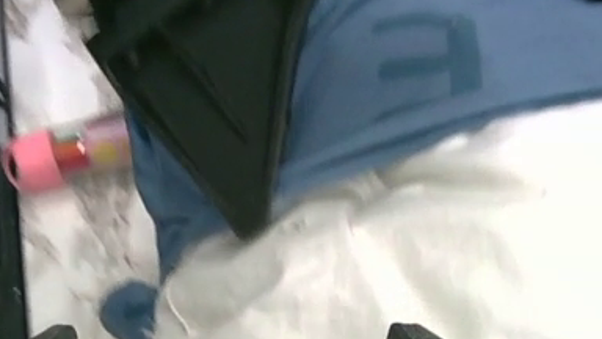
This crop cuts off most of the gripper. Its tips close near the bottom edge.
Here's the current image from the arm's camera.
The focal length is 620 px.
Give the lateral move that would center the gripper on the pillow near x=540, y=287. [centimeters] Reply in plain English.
Close to 9.3 cm to the right.
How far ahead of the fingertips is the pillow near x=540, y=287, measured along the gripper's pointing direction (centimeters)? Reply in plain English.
3.1 cm forward.
